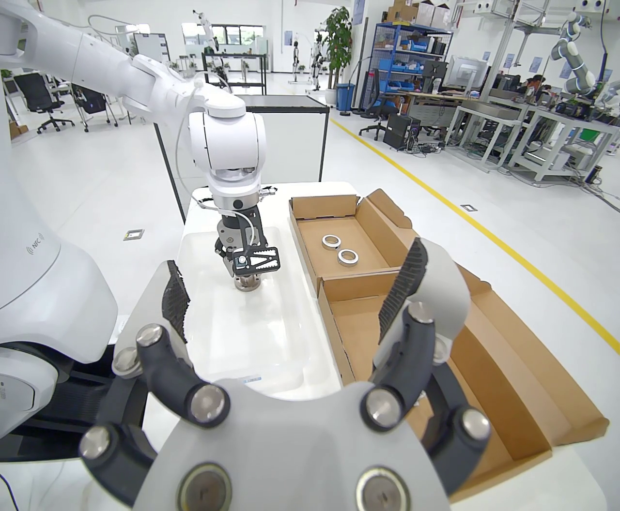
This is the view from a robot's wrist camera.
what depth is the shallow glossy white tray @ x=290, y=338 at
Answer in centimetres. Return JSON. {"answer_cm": 41.7}
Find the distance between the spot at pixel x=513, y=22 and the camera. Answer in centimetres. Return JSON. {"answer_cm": 287.1}
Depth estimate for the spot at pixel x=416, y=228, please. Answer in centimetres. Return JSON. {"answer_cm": 195.3}
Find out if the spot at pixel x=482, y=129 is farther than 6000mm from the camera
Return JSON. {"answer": false}
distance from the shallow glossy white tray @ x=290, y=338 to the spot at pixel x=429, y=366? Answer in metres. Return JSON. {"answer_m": 0.376}
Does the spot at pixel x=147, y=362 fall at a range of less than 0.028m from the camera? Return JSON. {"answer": false}
